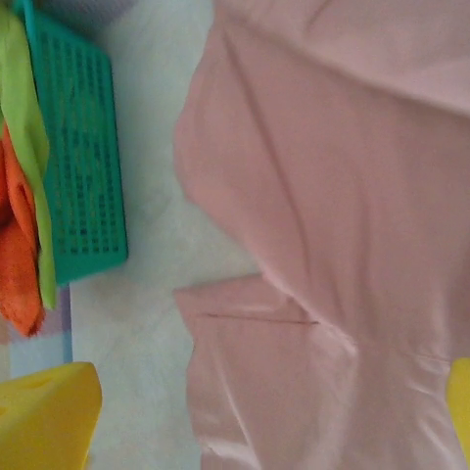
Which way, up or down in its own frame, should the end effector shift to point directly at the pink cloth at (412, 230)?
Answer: down
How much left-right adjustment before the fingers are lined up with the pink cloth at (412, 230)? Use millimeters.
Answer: 87 millimeters to the right
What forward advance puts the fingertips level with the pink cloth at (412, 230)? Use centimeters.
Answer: 14 centimeters
